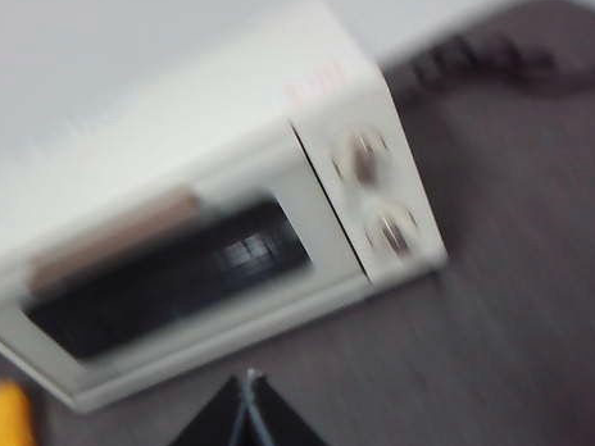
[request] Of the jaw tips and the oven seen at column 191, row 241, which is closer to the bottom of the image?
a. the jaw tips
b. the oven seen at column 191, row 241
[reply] a
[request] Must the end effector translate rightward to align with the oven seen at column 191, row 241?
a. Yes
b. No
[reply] b
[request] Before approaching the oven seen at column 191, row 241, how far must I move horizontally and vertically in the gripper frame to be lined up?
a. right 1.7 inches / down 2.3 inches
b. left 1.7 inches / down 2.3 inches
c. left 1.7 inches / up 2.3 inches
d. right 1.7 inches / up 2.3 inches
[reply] b
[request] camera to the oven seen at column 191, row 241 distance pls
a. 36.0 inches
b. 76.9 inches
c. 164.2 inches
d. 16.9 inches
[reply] d
